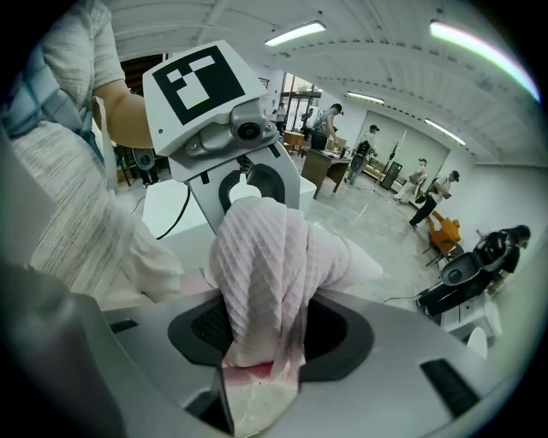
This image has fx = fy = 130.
For this image, determine the depth of the spot at pixel (309, 191). (in meters) A rough figure will do. Answer in JSON. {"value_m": 1.2}
What distance is the spot at pixel (384, 221) from the camera at? (in meters) A rough figure will do. Answer in JSON. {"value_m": 2.1}
Tell me the distance from the camera to the spot at pixel (320, 192). (in meters) A rough figure will do. Answer in JSON. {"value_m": 2.5}
depth from camera for the spot at pixel (366, 292)
(in meters) A rough figure will do. Answer in JSON. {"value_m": 1.1}
Can you estimate how far the spot at pixel (196, 219) is from the spot at pixel (309, 191)? (in meters) A rough figure will do. Answer in JSON. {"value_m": 1.0}
Is the spot at pixel (196, 219) nearer to the point the photo was taken from than the spot at pixel (300, 148)? Answer in JSON. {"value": true}
Estimate how far from the lens the spot at pixel (357, 182) is. (in meters) A rough figure will do. Answer in JSON. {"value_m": 3.4}
